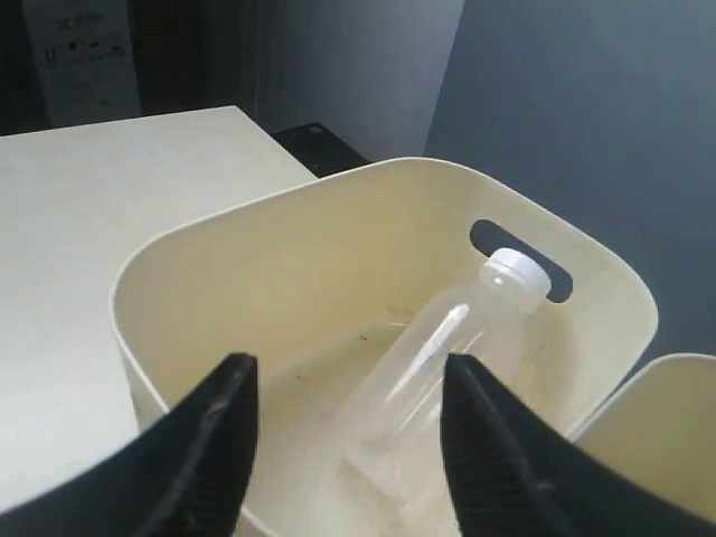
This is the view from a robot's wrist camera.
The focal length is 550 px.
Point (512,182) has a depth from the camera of 736 millimetres.
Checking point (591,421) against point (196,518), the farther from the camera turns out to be point (591,421).
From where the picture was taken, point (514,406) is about 93 millimetres away.
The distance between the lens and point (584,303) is 312 millimetres.
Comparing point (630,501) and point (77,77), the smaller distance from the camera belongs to point (630,501).
